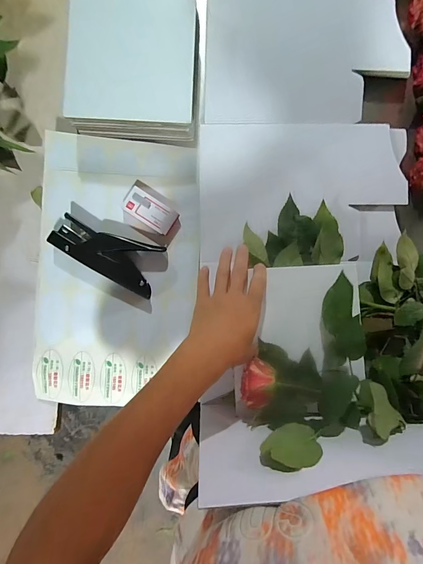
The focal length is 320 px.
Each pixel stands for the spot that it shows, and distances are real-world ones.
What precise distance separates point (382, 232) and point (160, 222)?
30.1cm

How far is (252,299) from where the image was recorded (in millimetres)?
343

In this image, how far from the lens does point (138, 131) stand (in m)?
0.420

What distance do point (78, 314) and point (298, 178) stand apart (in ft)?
1.177

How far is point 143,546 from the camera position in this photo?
1.388 feet

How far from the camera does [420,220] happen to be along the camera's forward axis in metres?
0.454

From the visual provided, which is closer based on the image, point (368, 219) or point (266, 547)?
point (266, 547)

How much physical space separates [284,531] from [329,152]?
0.424m

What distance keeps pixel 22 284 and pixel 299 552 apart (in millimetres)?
453

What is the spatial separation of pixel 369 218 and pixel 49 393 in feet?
1.640

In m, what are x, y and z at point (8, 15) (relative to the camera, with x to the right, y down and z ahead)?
(-0.307, -0.403, 0.477)

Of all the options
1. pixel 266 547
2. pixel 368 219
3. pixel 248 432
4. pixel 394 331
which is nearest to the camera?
pixel 266 547

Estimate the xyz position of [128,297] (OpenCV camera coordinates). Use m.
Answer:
(-0.115, 0.021, 0.440)

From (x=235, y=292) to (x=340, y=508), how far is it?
0.681 ft

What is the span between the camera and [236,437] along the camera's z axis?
31.7cm

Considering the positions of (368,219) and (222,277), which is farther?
(368,219)

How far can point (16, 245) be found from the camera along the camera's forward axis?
18.24 inches

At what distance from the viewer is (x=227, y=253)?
39.3 centimetres

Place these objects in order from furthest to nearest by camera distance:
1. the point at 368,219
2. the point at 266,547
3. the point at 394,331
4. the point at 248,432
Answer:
the point at 368,219
the point at 394,331
the point at 248,432
the point at 266,547

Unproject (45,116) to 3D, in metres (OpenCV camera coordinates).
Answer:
(-0.248, -0.247, 0.471)

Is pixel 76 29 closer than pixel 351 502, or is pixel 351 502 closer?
pixel 351 502

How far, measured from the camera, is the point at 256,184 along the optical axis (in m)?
0.431

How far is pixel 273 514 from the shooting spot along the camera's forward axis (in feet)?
0.726
